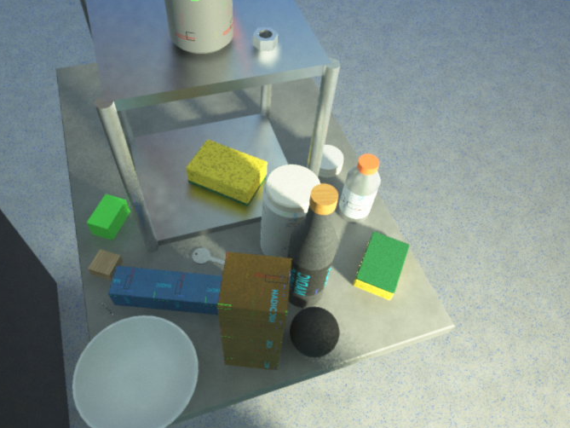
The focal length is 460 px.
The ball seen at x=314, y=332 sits 58 cm from the camera.
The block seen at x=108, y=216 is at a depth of 70 cm.
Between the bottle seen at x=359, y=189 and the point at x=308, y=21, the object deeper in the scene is the point at x=308, y=21.
